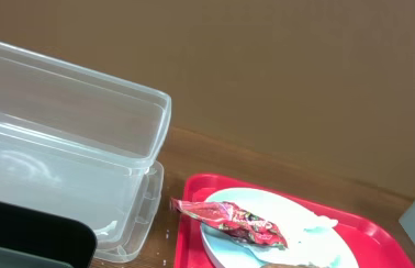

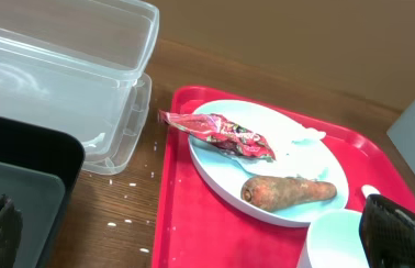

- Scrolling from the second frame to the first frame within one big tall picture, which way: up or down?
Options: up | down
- up
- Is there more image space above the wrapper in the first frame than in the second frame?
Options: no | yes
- yes
